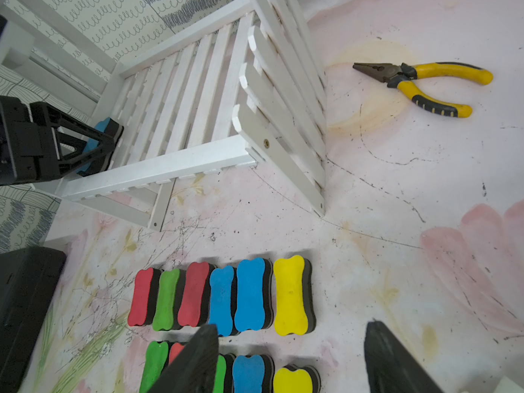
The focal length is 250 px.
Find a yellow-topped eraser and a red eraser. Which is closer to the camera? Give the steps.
Yellow-topped eraser: pixel (293, 269), depth ≈ 26.5 cm
Red eraser: pixel (140, 316), depth ≈ 34.1 cm
Compare the depths: 26.5 < 34.1
Closer: yellow-topped eraser
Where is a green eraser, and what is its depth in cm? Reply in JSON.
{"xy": [163, 321], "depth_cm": 32.0}
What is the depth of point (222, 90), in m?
0.253
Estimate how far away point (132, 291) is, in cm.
39.7
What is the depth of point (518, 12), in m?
0.282
